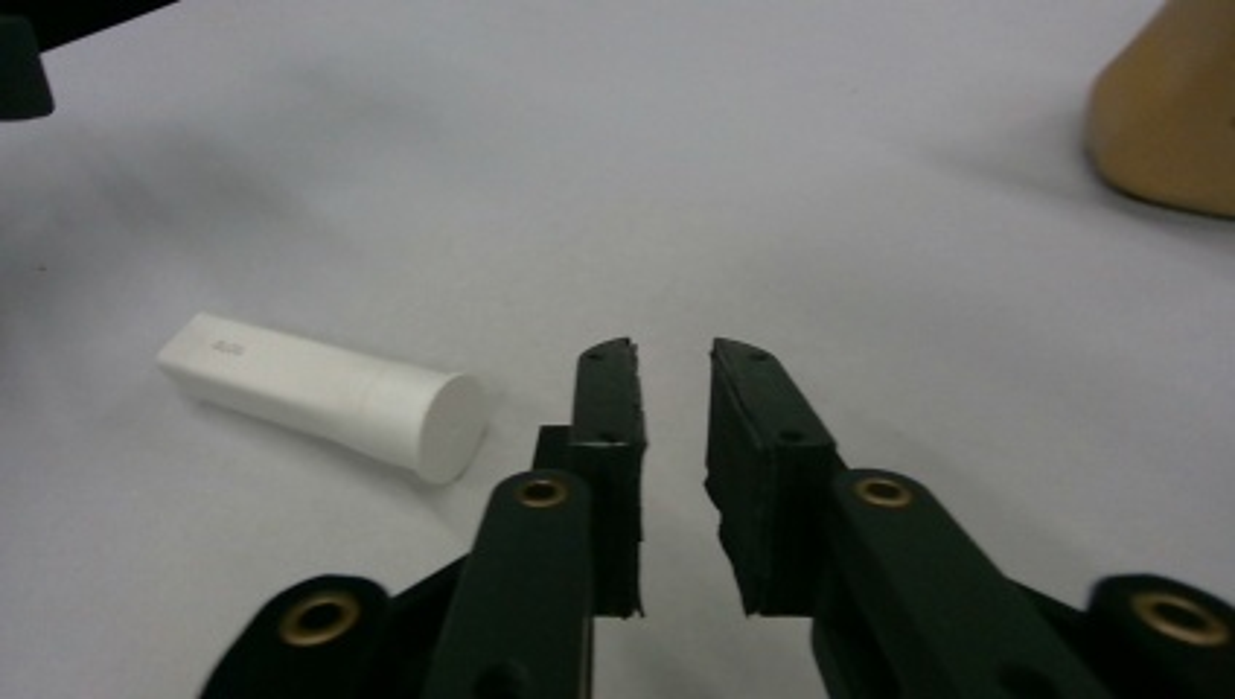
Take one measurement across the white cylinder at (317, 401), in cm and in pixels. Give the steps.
Actual size ≈ 2.2 cm
Endpoints: (307, 431), (337, 346)
Size in pixels = √((337 − 307)² + (431 − 346)²) = 90 px
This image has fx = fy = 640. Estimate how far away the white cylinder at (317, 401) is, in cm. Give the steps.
Distance = focal length × actual size ÷ size in pixels = 640 × 2.2 ÷ 90 = 15.6 cm
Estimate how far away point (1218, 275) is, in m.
0.17
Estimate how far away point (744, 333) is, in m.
0.17
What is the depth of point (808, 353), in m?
0.17
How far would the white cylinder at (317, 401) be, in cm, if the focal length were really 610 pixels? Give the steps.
Distance = focal length × actual size ÷ size in pixels = 610 × 2.2 ÷ 90 = 14.9 cm
